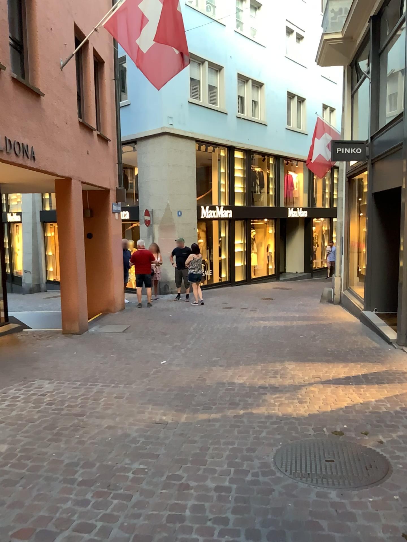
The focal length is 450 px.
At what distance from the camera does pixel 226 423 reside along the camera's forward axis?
354 cm

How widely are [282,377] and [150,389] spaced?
141 cm

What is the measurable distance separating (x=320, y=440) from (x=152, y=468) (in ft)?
3.94

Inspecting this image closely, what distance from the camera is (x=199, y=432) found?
337cm

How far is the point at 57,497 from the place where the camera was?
243 cm

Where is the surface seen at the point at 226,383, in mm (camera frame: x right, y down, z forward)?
(248, 1212, 4641)

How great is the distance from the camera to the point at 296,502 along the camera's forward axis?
2381 millimetres

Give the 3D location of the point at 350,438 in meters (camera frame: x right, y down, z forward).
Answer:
(1.04, 1.22, 3.19)

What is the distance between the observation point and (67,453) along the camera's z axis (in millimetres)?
2959

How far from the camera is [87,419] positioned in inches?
141

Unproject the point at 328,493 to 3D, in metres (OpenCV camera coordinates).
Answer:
(0.68, 1.24, 2.46)

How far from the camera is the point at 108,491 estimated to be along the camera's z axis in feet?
8.20

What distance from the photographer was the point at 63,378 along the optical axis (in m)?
4.69

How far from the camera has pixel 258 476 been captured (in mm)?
2676

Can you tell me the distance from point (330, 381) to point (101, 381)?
234 centimetres
